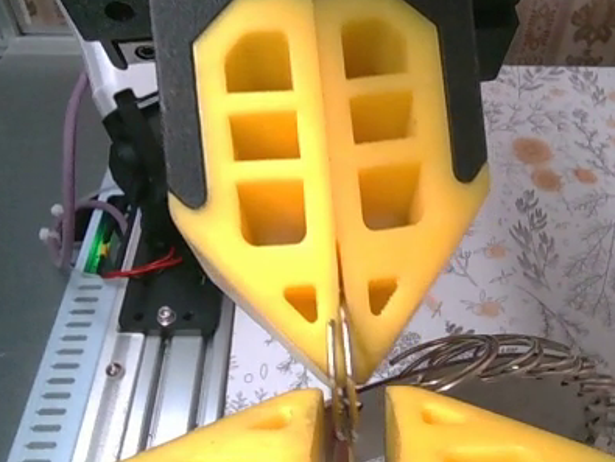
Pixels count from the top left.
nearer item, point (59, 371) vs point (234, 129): Point (234, 129).
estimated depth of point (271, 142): 3.9 inches.
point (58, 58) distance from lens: 26.8 inches.
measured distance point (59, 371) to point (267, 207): 15.3 inches.
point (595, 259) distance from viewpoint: 19.3 inches.
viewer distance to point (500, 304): 18.3 inches.
